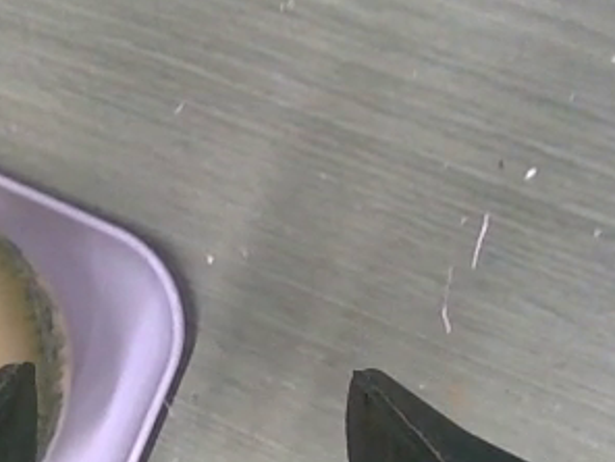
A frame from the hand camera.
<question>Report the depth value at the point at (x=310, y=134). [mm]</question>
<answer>268 mm</answer>
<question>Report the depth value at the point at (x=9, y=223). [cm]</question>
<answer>27.3 cm</answer>
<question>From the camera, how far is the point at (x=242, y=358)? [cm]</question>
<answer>26.6 cm</answer>
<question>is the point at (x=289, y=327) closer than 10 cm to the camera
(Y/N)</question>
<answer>N</answer>
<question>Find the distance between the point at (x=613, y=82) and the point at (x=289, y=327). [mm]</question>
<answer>123 mm</answer>
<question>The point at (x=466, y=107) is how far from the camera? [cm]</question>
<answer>26.4 cm</answer>
